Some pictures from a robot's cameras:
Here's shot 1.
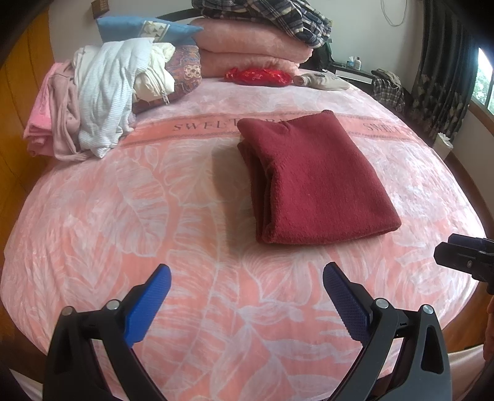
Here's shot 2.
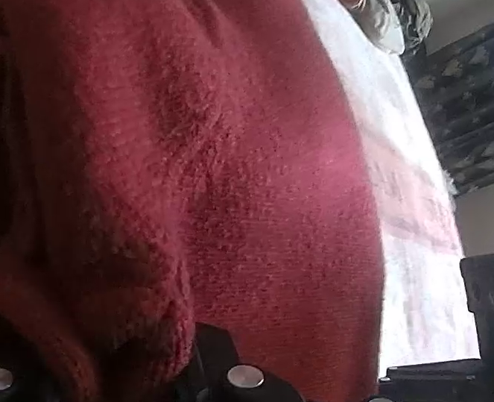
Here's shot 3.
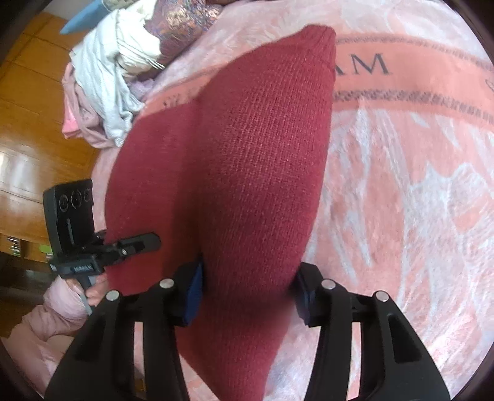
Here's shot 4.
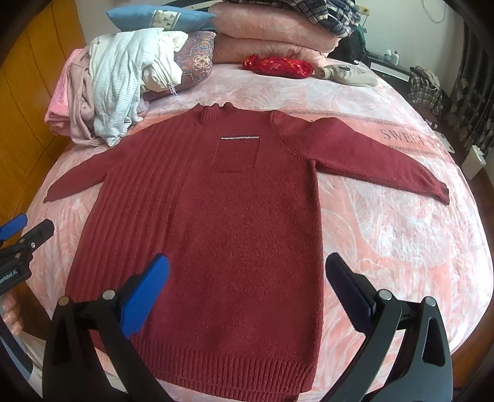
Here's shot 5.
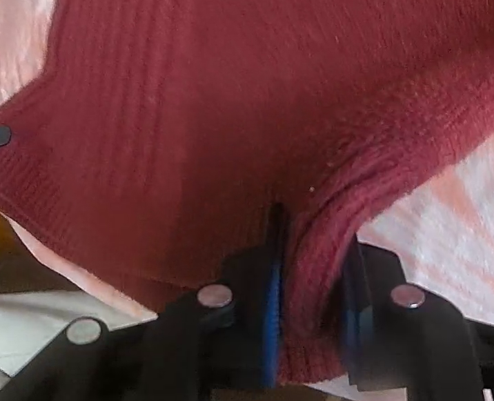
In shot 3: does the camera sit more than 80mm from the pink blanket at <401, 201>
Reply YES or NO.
YES
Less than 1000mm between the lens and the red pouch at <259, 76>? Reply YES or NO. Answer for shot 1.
YES
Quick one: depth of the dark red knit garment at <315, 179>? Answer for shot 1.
271mm from the camera.
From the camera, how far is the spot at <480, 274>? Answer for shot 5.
The depth is 169mm.
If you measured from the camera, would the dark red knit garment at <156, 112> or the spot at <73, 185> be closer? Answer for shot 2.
The spot at <73, 185> is in front.
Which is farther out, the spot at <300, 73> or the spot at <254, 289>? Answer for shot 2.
That would be the spot at <300, 73>.
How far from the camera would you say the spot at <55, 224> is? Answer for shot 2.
It's roughly 86mm from the lens.
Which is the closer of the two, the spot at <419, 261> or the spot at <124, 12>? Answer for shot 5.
The closer one is the spot at <419, 261>.
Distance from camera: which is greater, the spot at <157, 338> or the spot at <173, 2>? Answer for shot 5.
The spot at <173, 2>, by depth.
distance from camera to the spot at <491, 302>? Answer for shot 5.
Around 166mm.
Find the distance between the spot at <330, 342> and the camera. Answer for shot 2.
Somewhere near 179mm.
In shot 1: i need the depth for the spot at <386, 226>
It's roughly 232mm from the lens.
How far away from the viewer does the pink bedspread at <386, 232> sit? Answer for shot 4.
Estimated at 263mm.
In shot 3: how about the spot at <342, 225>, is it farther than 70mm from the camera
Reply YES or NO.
YES
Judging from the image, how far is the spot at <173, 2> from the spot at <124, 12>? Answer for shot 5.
My estimate is 63mm.
